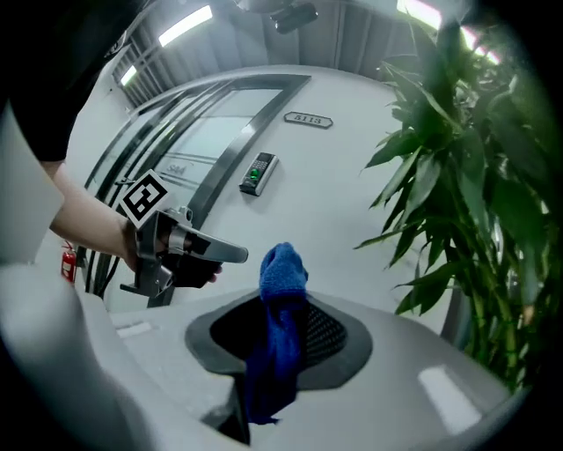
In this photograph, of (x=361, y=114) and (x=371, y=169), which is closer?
(x=371, y=169)

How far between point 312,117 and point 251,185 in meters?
0.55

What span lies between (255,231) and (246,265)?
0.368ft

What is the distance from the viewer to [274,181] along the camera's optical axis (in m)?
0.48

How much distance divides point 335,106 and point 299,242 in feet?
2.91

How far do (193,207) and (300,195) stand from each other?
0.43 metres

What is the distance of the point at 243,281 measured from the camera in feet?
1.24

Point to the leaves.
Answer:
(479,184)

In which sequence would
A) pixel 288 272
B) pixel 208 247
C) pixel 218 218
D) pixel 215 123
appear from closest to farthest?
pixel 288 272 → pixel 208 247 → pixel 218 218 → pixel 215 123

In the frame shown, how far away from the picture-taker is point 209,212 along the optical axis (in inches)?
18.31

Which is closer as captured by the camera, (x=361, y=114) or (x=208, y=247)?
(x=208, y=247)

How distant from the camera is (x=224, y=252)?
162 mm

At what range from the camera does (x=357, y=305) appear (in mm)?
330

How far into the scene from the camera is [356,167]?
47.3 centimetres

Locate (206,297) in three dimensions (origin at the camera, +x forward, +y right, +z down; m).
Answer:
(0.366, -0.249, 0.235)

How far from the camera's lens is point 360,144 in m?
0.51

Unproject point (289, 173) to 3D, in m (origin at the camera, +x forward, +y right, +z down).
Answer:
(0.485, 0.027, -0.195)

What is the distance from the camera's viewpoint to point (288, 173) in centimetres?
48.6
